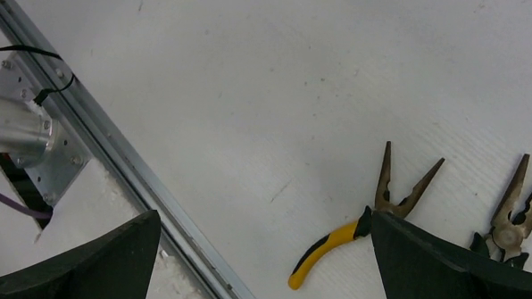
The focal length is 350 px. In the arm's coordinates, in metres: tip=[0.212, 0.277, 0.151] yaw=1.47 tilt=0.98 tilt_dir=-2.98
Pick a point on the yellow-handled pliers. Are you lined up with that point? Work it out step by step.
Yellow-handled pliers: at (360, 228)
Going straight down, the gripper lands at: (336, 207)
Gap right in the picture ~ 0.021 m
Gap up in the picture ~ -0.017 m
Picture right, in the arm's axes = (cos(yaw), sin(yaw)) = (cos(1.47), sin(1.47)) = (0.101, 0.995)
Picture up, in the arm's axes = (-sin(yaw), cos(yaw)) = (-0.995, 0.101)
Move = gap right * picture right + gap up * picture up = 0.021 * (0.101, 0.995) + (-0.017) * (-0.995, 0.101) = (0.019, 0.019) m
Goal = tip + move = (0.212, 0.277) + (0.019, 0.019) = (0.231, 0.296) m
Distance to move = sqrt(0.019**2 + 0.019**2) = 0.027 m
Lined up (within 0.02 m)? 0.027 >= 0.02, so no
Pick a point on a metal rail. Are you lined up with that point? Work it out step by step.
Metal rail: at (72, 106)
Going straight down, the gripper lands at: (336, 207)
Gap right in the picture ~ -0.315 m
Gap up in the picture ~ 0.120 m
Picture right, in the arm's axes = (cos(yaw), sin(yaw)) = (cos(1.47), sin(1.47)) = (0.101, 0.995)
Picture up, in the arm's axes = (-sin(yaw), cos(yaw)) = (-0.995, 0.101)
Move = gap right * picture right + gap up * picture up = -0.315 * (0.101, 0.995) + 0.120 * (-0.995, 0.101) = (-0.151, -0.301) m
Goal = tip + move = (0.212, 0.277) + (-0.151, -0.301) = (0.061, -0.024) m
Distance to move = sqrt((-0.151)**2 + (-0.301)**2) = 0.337 m
Lined up (within 0.02 m)? 0.337 >= 0.02, so no
